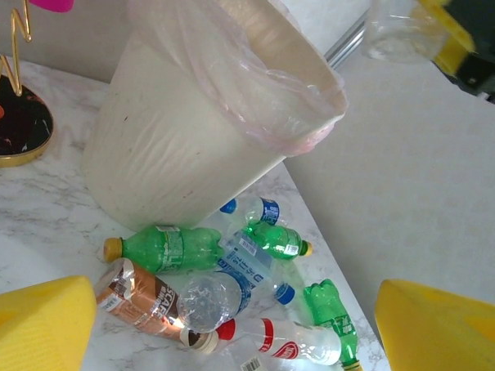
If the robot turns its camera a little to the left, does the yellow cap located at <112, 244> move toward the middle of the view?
yes
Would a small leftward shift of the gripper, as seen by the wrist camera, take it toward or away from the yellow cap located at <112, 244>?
toward
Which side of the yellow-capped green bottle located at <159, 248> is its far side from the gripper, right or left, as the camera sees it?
left
